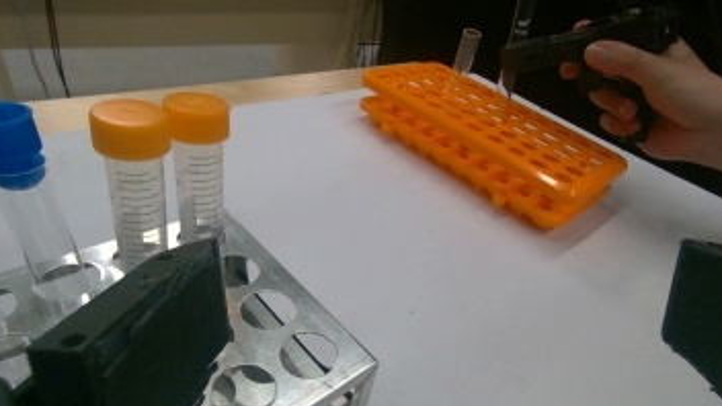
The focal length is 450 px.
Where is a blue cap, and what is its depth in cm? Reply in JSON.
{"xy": [1, 134], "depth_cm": 11.4}
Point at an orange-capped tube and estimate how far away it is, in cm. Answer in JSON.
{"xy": [197, 109], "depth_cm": 14.3}
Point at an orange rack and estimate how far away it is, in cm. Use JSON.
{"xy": [544, 171], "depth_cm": 35.3}
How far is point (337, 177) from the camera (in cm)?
37.3
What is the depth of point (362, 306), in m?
0.268
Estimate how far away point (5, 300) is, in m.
0.139
